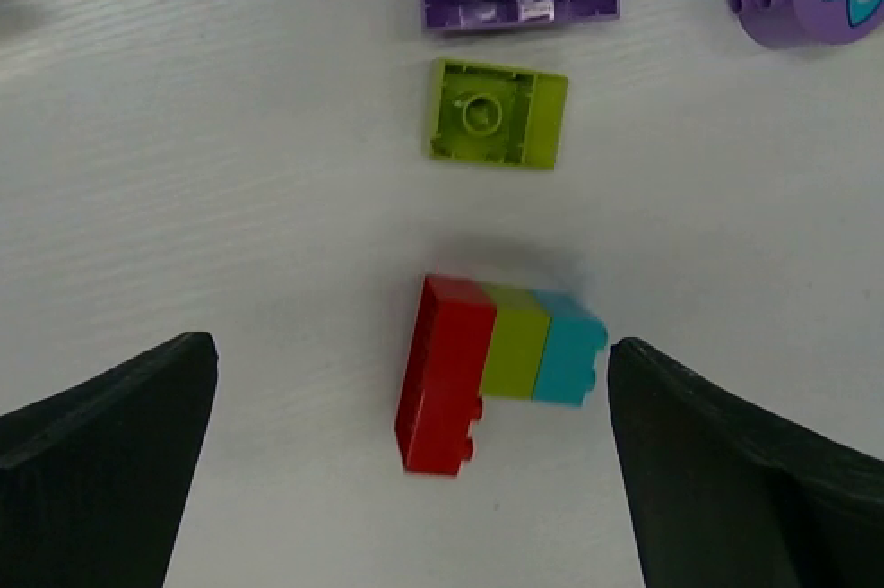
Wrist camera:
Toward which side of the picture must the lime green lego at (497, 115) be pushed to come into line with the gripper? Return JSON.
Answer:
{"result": "left"}
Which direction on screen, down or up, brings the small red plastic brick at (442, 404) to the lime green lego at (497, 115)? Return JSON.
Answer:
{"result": "up"}
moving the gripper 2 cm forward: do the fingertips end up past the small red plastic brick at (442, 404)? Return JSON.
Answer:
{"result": false}
